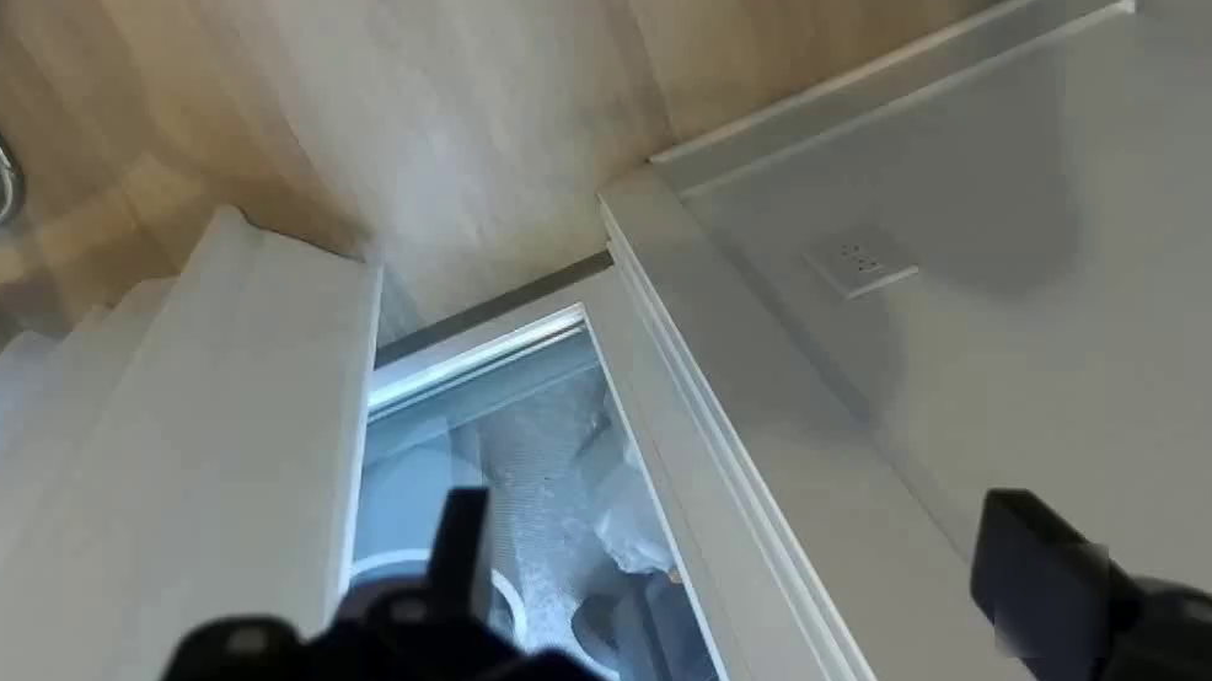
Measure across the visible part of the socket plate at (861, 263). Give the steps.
Real size ≈ 7.5 cm
Opposite edges: (822, 274), (897, 244)
Apparent size = √((897 - 822)² + (274 - 244)²) = 81 px
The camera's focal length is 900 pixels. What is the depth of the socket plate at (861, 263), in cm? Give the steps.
Distance = focal length × real size / apparent size = 900 × 7.5 / 81 = 83.3 cm
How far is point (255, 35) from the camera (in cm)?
108.3
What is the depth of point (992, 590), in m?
0.15
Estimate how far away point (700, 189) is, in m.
1.11
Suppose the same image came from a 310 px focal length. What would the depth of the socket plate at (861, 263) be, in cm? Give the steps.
Distance = focal length × real size / apparent size = 310 × 7.5 / 81 = 28.7 cm
